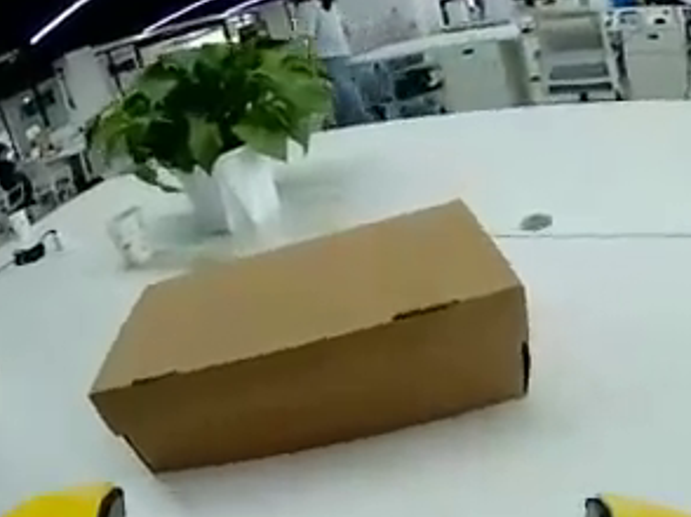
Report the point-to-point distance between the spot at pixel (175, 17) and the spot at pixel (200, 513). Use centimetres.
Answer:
657.7 centimeters.
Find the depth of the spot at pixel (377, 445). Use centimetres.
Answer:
31.7 centimeters.
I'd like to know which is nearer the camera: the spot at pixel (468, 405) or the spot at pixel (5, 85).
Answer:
The spot at pixel (468, 405).
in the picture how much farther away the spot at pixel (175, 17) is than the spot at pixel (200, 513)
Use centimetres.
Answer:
529.5 centimeters.
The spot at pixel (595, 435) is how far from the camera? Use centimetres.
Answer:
26.7 centimeters.
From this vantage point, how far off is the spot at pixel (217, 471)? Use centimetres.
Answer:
33.0 centimeters.
